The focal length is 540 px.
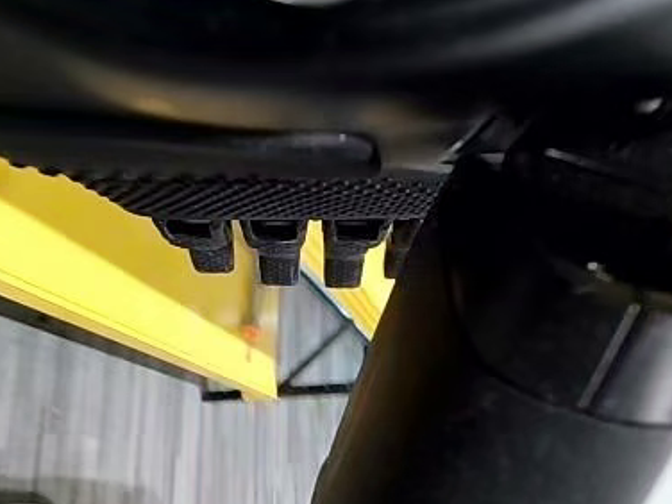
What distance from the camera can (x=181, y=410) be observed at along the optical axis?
1252 millimetres

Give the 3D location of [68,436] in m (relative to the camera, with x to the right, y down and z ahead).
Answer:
(-0.476, 0.328, 0.903)

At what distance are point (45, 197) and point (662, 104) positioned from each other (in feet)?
2.52

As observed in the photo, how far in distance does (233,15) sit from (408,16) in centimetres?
1.8

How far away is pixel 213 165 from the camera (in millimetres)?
75

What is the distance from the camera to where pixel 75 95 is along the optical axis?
0.07 m

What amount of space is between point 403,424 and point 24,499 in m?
0.95

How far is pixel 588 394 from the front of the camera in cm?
6.2

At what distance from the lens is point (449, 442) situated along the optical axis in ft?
0.22

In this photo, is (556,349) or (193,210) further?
(193,210)

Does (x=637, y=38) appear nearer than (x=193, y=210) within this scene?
Yes

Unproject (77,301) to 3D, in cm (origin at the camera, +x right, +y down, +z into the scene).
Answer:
(-36.1, 7.0, 72.8)

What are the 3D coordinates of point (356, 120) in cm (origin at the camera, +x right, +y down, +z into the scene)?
(0.2, -1.5, 6.6)

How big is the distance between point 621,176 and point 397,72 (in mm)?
28

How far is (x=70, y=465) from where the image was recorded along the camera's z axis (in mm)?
894

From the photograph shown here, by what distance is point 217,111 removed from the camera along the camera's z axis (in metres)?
0.07

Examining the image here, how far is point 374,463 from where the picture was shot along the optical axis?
76 millimetres

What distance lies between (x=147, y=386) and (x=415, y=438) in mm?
1187

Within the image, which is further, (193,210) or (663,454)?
(193,210)

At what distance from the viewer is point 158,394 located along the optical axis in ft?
3.85
